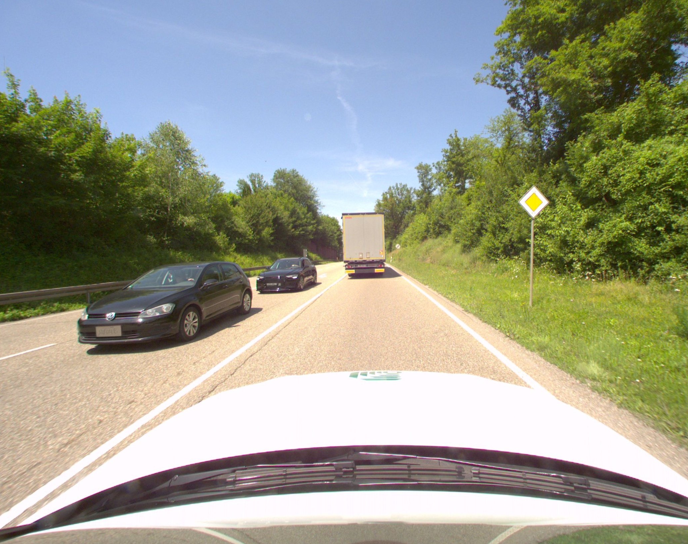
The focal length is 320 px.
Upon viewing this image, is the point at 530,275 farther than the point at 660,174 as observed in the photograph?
Yes

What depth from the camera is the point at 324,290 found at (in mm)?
13631

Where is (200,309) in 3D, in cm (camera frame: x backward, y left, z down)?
(-661, 275, 70)

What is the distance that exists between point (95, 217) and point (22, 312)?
7969 mm

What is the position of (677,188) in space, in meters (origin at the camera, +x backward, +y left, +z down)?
(-7.49, -8.63, -2.11)

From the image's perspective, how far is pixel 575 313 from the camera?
6.42 metres

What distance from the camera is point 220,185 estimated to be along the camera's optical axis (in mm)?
35398

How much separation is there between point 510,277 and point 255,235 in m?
32.6

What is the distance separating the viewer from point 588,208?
10.8 metres

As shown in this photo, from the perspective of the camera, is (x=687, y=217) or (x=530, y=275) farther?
(x=530, y=275)

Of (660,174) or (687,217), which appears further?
(660,174)

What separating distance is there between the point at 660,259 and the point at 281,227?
4547 cm

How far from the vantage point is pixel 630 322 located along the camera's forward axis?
17.9ft

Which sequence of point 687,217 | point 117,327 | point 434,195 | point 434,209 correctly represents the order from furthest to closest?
point 434,195 → point 434,209 → point 687,217 → point 117,327

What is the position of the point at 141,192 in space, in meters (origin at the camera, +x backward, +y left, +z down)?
(-23.32, 13.84, -5.47)

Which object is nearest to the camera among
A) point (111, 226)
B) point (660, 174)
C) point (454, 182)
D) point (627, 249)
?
point (660, 174)

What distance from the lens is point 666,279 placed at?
7.10m

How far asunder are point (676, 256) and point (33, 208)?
23.2m

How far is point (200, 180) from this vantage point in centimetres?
2436

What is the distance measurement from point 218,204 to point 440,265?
25.5 m

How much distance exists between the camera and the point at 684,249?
7.33 m

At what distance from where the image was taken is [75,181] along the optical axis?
14561 mm

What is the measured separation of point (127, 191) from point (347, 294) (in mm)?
14464
